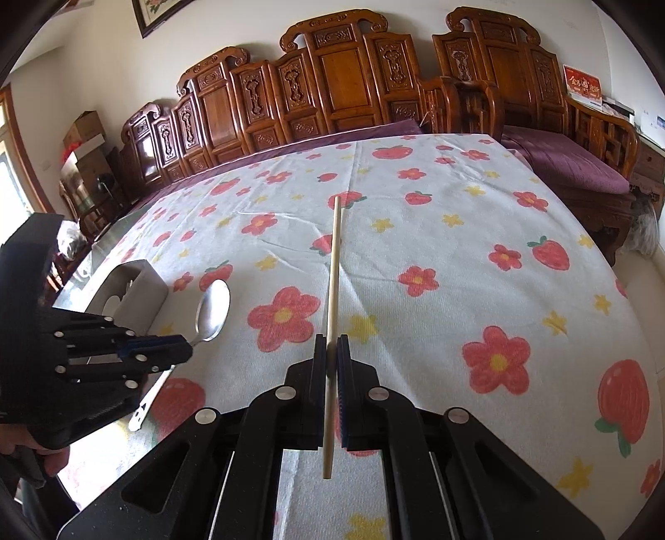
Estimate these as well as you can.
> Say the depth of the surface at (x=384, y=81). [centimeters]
Around 87.7 centimeters
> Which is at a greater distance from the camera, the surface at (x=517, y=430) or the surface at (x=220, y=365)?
The surface at (x=220, y=365)
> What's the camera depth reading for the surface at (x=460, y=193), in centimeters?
Around 29.4 centimeters
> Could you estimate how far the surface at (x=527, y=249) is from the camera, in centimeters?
Around 20.4 centimeters
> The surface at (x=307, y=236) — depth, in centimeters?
Around 30.1 centimeters
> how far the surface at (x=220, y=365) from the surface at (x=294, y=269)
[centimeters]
Around 12.3 centimeters
